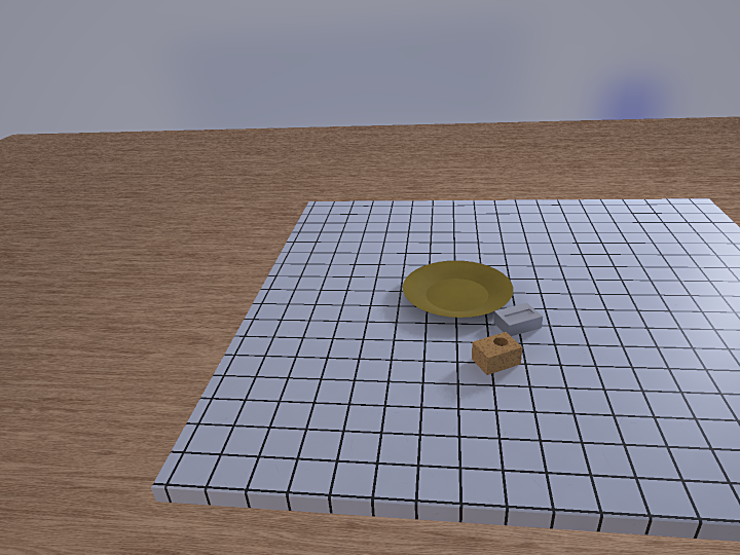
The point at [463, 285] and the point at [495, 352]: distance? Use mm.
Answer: 244 mm.
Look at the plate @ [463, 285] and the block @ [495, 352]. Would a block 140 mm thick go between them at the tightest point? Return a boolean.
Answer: False
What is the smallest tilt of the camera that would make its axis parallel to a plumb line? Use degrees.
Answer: 60 deg.
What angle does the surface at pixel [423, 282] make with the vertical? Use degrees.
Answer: 68 deg.
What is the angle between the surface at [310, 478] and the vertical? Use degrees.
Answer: 90 deg.
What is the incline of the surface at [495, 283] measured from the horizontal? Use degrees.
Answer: 23 deg.
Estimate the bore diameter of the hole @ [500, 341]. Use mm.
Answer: 22 mm.
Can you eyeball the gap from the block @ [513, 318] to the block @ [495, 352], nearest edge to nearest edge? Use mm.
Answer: 31 mm.
